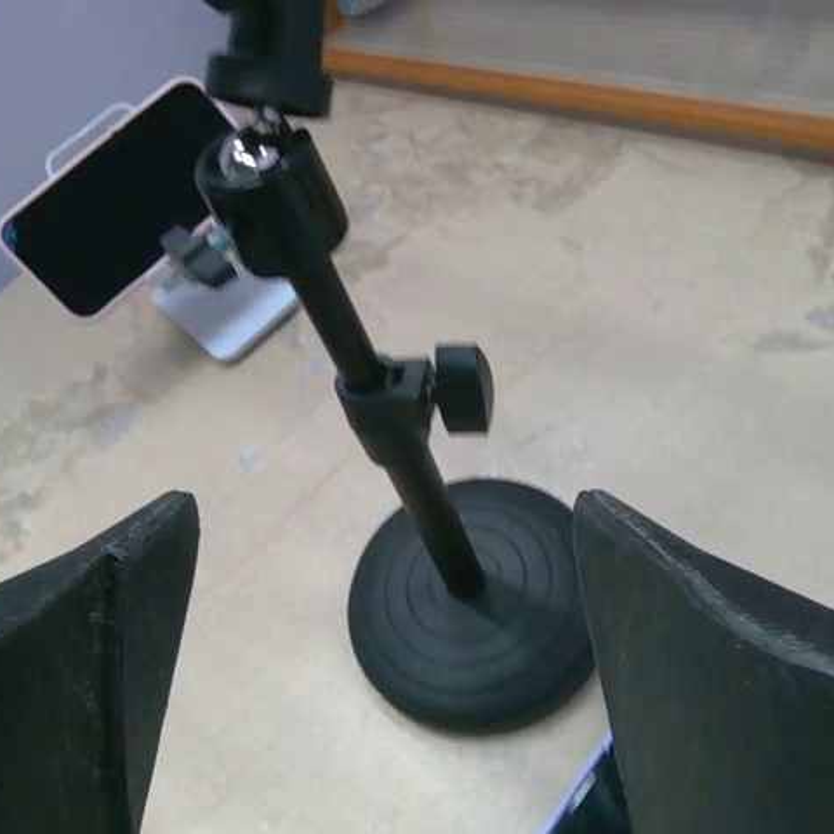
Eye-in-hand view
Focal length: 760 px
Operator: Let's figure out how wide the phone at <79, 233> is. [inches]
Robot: Approximately 2.4 in.
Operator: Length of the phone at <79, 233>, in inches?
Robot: 5.7 in or so.
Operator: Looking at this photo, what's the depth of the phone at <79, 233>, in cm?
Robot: I'd estimate 42.7 cm.
